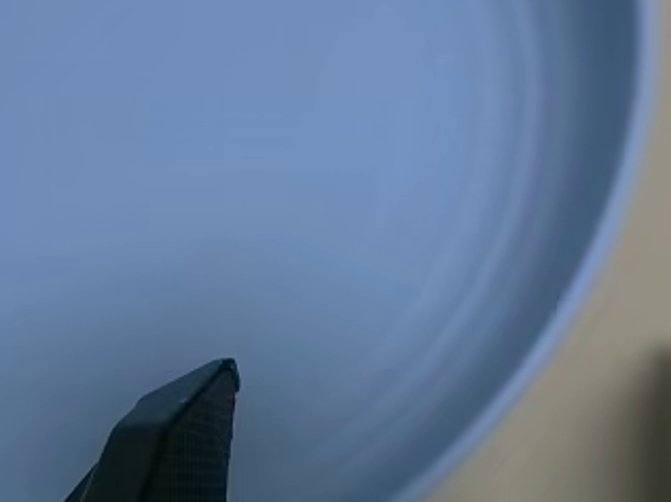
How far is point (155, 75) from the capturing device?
179 mm

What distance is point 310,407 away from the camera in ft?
0.478

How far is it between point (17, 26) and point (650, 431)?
0.514 feet

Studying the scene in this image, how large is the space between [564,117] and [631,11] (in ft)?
0.075

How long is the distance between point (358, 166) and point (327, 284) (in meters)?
0.024

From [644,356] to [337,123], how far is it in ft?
0.239

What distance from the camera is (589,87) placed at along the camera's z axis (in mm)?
152

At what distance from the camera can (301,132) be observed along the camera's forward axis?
0.166m

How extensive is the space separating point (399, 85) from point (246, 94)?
0.031 m

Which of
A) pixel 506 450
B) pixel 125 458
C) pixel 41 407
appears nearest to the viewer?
pixel 125 458

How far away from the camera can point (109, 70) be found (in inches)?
7.19

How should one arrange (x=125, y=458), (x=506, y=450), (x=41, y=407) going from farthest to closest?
(x=41, y=407) → (x=506, y=450) → (x=125, y=458)

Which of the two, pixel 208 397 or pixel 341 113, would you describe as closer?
pixel 208 397

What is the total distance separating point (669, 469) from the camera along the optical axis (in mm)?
126

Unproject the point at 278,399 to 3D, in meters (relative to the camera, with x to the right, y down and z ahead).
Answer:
(-0.010, 0.026, 0.148)

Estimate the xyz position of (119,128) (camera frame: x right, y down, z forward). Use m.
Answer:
(-0.044, -0.025, 0.177)

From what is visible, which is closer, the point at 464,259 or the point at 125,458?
the point at 125,458

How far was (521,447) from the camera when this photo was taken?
0.130 metres

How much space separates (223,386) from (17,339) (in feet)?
0.208

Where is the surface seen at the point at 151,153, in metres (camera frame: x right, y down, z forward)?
(-0.036, -0.019, 0.173)

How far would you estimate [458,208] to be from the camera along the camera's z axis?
15.3 cm

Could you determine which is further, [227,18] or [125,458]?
[227,18]

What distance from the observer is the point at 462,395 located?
13.9 centimetres
